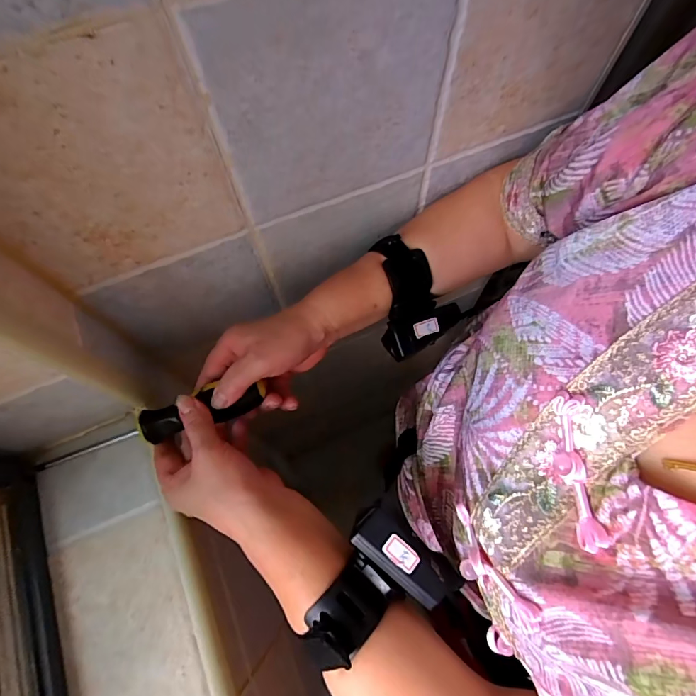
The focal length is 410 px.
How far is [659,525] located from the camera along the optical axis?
168mm

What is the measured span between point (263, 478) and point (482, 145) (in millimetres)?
316

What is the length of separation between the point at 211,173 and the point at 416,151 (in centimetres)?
15.3

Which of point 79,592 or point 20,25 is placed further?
point 79,592

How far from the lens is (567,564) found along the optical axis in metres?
0.19

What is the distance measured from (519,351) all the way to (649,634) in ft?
0.43

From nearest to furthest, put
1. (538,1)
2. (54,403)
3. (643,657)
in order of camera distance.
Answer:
(643,657) < (538,1) < (54,403)

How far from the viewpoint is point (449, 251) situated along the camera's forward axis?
0.35 meters

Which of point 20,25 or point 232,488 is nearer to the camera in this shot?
point 20,25

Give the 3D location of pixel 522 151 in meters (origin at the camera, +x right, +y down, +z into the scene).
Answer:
(0.158, -0.177, 0.373)

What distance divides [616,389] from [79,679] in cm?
40.0

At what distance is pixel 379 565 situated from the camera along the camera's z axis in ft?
0.88

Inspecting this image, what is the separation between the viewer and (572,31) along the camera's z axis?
0.28 meters

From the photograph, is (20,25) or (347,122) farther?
(347,122)

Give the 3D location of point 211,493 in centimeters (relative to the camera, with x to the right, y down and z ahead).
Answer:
(-9.4, 10.0, 28.5)

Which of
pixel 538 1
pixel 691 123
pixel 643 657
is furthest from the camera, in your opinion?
pixel 538 1

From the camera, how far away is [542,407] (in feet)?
0.72

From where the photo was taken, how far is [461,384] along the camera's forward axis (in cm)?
30.9

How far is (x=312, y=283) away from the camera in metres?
0.42

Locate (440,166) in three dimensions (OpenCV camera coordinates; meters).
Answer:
(0.076, -0.150, 0.342)

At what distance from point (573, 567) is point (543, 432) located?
6.3 cm

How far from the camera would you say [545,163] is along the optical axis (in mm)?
278

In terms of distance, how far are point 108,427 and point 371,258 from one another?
0.27m
